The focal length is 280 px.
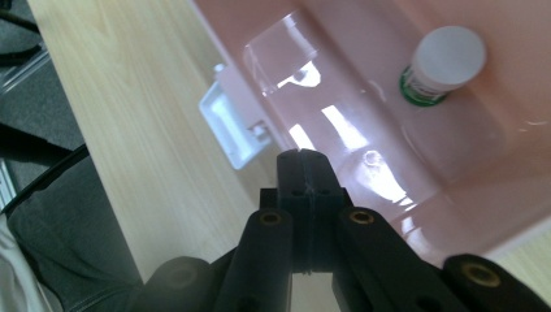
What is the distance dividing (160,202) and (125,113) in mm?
101

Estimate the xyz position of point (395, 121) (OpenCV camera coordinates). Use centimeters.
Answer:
(10.1, -2.8, 23.5)

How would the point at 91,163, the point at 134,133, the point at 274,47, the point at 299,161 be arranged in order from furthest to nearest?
the point at 91,163 → the point at 134,133 → the point at 274,47 → the point at 299,161

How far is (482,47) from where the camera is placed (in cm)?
17.8

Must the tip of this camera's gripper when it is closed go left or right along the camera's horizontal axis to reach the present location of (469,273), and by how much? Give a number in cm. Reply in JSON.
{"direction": "right", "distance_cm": 3.0}

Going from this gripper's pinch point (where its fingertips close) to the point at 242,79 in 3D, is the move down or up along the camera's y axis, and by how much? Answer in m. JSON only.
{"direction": "up", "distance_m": 0.042}

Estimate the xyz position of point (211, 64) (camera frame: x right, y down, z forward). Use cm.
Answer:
(-6.3, -9.0, 27.9)

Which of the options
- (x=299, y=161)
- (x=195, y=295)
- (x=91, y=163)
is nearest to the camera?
(x=195, y=295)

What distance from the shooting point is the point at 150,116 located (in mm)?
284

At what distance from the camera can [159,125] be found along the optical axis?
281mm

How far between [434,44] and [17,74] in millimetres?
1490

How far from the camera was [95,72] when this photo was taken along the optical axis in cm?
30.4

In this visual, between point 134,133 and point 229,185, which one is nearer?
point 229,185

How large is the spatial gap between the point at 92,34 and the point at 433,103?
35.3 cm

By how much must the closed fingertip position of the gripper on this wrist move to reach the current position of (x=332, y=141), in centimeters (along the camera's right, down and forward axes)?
(4.0, -1.9, 13.1)

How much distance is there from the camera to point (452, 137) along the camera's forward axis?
224mm

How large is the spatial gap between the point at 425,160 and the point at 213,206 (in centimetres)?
18.5

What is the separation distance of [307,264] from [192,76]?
244 mm

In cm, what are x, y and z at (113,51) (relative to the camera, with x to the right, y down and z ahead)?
(-17.4, -11.3, 30.3)

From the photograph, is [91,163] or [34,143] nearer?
[91,163]

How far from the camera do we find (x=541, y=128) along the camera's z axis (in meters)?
0.20

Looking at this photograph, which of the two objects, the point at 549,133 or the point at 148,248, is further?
the point at 148,248

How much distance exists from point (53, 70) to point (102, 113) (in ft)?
3.65

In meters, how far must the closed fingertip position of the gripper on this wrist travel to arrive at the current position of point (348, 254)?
0.05

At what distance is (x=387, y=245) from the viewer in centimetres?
6.3

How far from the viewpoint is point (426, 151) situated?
0.746 feet

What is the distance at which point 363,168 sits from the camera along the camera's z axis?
235mm
